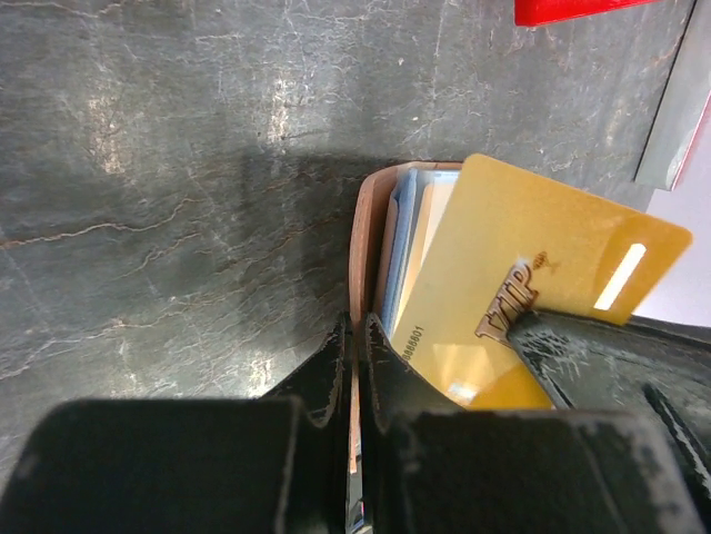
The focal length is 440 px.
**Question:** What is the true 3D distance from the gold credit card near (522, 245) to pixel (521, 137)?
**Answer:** approx. 17.7 cm

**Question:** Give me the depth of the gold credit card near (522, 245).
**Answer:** approx. 11.5 cm

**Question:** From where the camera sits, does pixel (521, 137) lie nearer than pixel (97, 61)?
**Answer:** no

